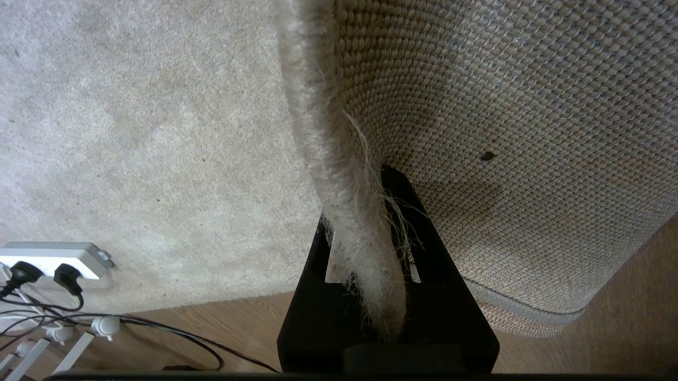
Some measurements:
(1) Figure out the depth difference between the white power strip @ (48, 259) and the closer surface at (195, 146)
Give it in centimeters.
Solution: 18.4 cm
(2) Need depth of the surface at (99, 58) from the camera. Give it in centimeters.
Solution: 29.4 cm
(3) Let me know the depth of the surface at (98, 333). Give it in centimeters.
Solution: 74.6 cm
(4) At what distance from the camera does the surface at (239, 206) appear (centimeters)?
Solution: 39.8 cm
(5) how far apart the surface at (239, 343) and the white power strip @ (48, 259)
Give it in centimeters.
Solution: 37.7 cm
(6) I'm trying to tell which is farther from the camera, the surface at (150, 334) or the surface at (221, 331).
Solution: the surface at (150, 334)
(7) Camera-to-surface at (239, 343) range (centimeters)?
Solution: 72.2 cm
